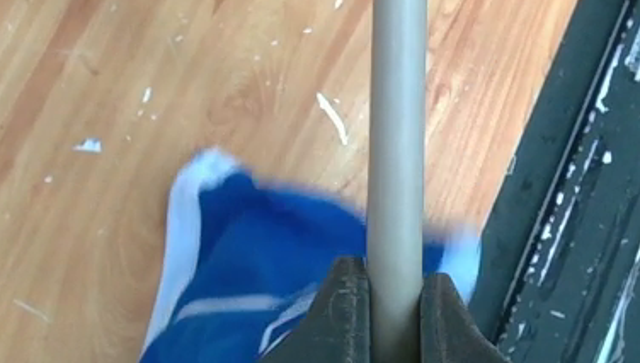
The spot at <634, 154> has a depth from the camera of 45.2cm.
In camera coordinates, the spot at <63, 120> has a depth of 42.6cm.
The distance between the camera and the spot at <589, 224> comes out to 44.4cm.
The estimated distance from the spot at <622, 232> to the spot at <63, 120> is 33.8cm.
Along the camera's viewing axis, the spot at <576, 280> is 43.8cm out.
The range from the camera to the spot at <622, 232> is 44.4cm.
Seen from the camera, the spot at <579, 232> lies at a depth of 44.3cm.
The camera is separated from the spot at <308, 115> by 43.9cm.
